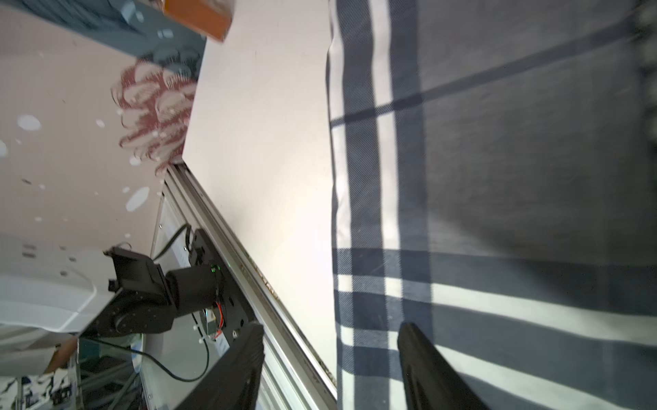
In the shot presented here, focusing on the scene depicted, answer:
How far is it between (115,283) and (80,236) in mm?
358

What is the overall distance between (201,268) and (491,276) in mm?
333

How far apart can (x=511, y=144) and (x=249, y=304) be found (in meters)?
0.302

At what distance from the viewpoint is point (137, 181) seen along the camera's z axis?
1.532 feet

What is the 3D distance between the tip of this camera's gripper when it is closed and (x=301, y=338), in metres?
0.184

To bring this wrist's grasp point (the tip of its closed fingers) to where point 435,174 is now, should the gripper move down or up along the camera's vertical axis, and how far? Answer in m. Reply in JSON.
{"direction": "up", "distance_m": 0.069}

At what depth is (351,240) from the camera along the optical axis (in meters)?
0.205

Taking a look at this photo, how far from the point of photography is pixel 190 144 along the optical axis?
423 millimetres

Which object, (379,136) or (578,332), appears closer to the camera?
(578,332)

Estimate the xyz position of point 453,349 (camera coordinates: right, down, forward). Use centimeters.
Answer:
(8.6, 9.2, 15.6)

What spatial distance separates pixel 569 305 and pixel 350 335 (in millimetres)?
150

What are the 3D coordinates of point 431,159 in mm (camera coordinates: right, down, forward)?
(71, -28, 157)

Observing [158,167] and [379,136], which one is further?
[158,167]

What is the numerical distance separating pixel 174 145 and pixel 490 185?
1.754ft

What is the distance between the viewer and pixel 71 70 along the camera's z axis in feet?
1.109

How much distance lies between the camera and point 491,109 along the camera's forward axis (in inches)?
5.38

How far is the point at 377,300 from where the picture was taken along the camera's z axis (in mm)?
189

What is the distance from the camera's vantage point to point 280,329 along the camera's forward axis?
27.4 centimetres

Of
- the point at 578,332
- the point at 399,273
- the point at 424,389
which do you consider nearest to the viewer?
the point at 424,389

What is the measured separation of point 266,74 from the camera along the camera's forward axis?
28.4cm

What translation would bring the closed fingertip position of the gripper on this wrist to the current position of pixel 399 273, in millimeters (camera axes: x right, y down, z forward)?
(55, -1, 81)

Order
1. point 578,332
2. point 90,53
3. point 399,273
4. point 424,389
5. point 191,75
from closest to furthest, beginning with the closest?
1. point 424,389
2. point 578,332
3. point 399,273
4. point 90,53
5. point 191,75

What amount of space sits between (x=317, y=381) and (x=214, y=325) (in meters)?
0.191

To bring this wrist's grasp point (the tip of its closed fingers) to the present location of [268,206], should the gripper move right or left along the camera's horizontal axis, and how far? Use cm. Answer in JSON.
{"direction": "left", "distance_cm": 7.2}

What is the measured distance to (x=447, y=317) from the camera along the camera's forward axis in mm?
158

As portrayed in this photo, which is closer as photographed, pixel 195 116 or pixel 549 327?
pixel 549 327

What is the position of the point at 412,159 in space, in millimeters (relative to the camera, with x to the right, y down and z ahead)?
(60, -29, 164)
